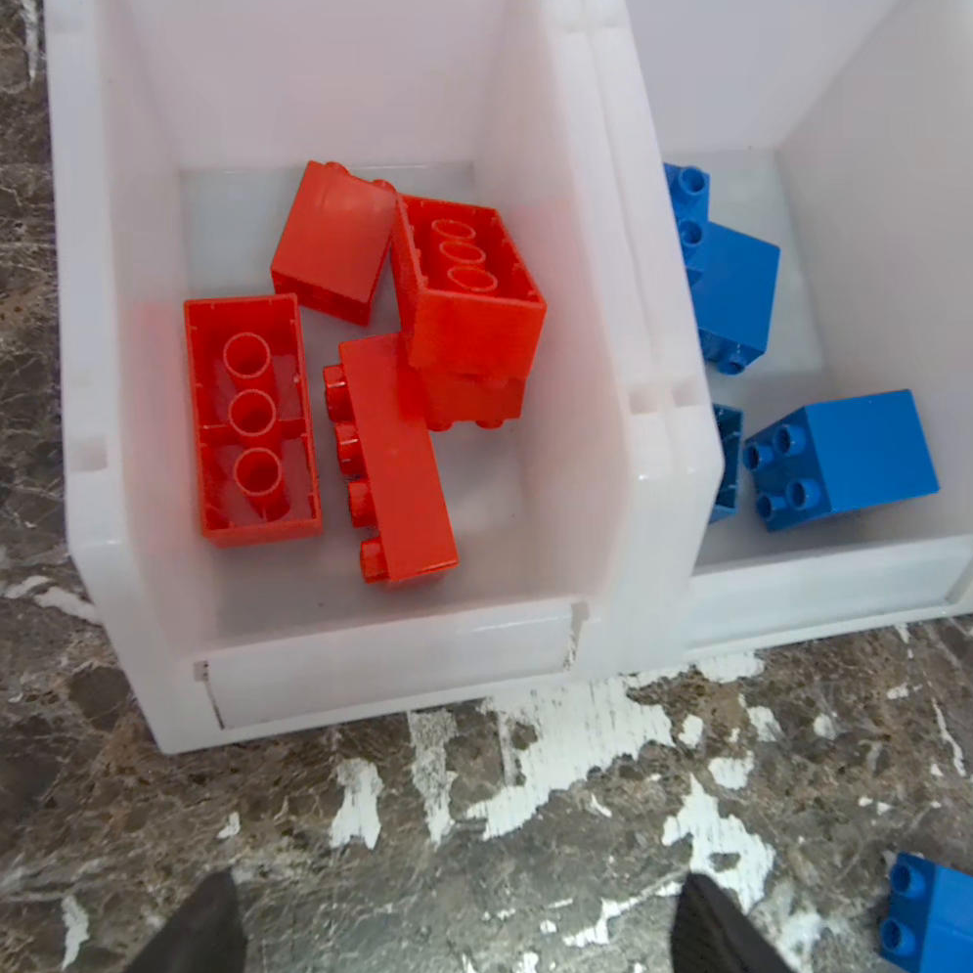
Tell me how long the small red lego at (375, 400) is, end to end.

63 mm

